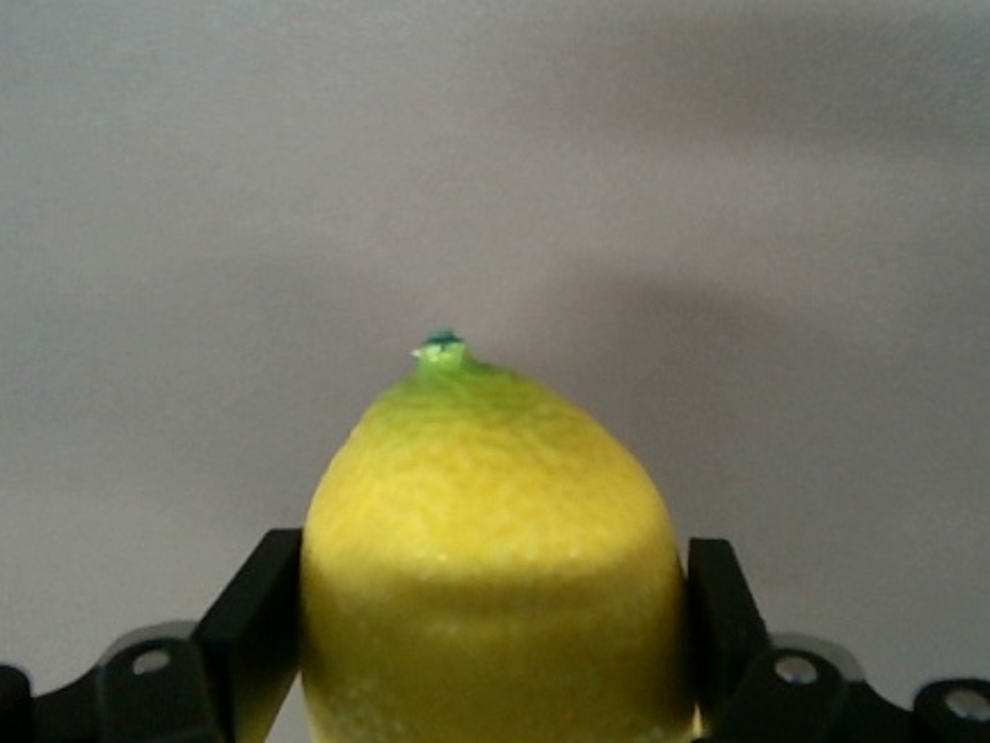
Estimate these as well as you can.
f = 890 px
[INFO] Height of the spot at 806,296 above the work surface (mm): 0
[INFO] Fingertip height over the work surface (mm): 84
